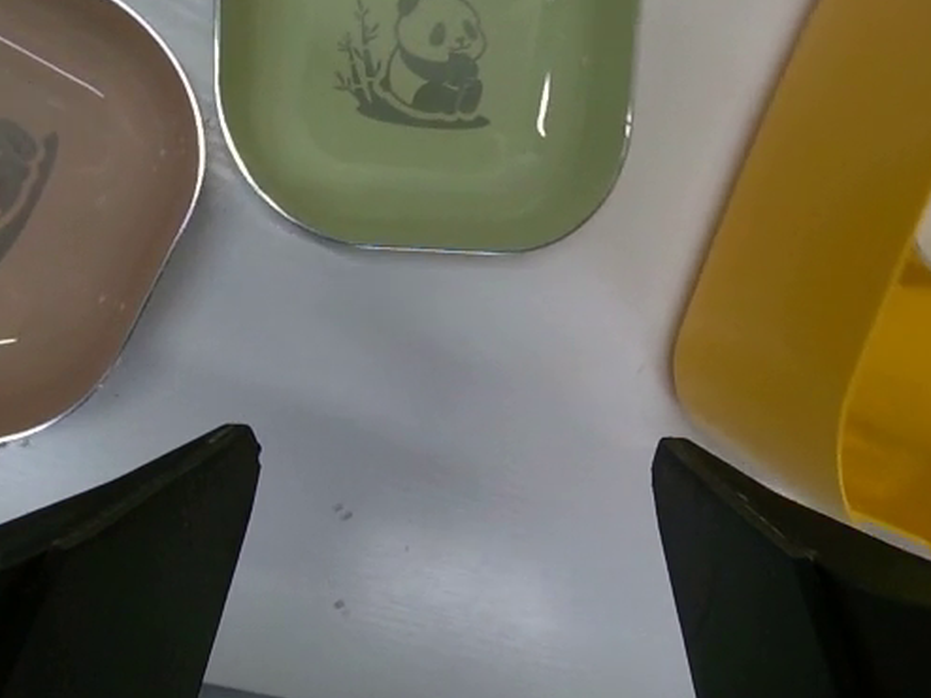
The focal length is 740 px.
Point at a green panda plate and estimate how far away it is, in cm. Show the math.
Pixel: (428, 59)
Edges: (219, 78), (632, 78)
Apparent span = 632 − 219 = 413 px
Real span ≈ 14.4 cm
Distance from the camera = focal length × real span / apparent span = 740 × 14.4 / 413 = 25.8 cm
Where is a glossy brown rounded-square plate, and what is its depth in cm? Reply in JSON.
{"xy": [42, 138], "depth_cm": 23.6}
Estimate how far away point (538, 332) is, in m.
0.308
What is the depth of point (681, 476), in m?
0.128
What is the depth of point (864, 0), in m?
0.273
